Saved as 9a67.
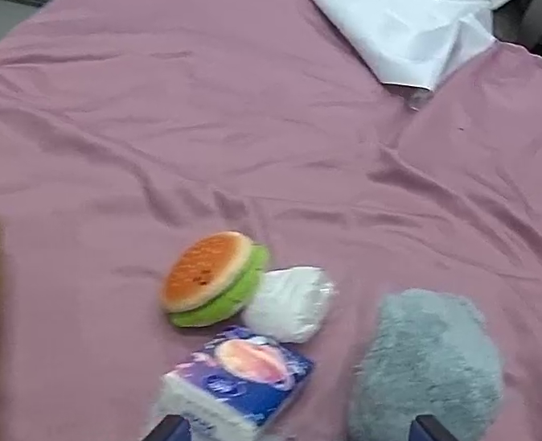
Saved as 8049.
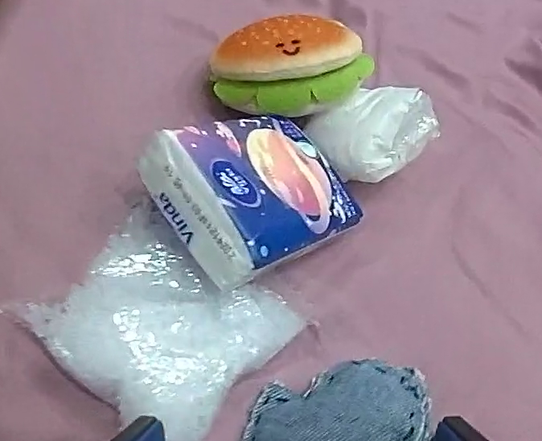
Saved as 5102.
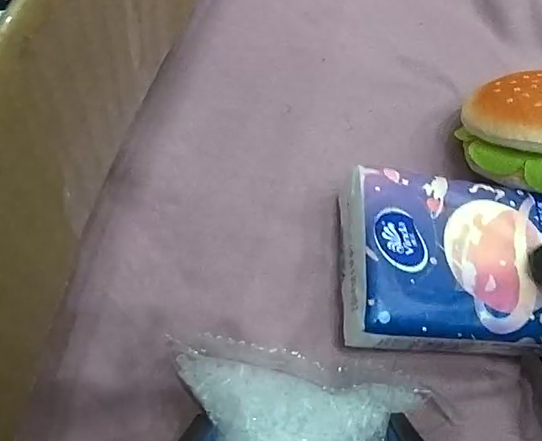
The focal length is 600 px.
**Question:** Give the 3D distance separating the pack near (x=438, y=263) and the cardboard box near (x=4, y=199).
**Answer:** Approx. 105 mm.

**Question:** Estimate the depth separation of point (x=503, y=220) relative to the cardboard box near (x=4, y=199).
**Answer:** Approx. 69 mm.

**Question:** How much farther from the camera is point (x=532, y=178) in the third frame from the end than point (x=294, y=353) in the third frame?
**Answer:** 288 mm.

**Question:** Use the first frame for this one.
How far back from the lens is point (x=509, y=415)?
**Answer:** Approx. 294 mm.

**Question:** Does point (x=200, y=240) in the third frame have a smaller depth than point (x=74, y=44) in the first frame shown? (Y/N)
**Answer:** Y.

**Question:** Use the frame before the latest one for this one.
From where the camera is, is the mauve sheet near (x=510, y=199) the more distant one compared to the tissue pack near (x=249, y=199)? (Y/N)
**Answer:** Y.

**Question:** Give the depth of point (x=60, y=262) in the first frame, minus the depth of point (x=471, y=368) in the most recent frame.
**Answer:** 185 mm.

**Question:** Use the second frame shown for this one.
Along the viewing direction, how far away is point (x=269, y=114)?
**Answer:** Approx. 219 mm.

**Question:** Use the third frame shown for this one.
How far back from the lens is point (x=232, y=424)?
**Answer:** Approx. 130 mm.

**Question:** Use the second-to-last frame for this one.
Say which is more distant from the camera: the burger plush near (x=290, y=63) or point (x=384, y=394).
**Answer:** The burger plush near (x=290, y=63).

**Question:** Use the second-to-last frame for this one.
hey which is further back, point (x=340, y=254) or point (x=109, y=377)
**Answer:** Point (x=340, y=254).

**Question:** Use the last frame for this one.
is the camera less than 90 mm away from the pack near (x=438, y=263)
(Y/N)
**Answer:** N.

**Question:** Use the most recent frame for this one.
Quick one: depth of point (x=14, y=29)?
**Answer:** Approx. 77 mm.

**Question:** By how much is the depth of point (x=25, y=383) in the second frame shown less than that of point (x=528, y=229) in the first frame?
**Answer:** 224 mm.

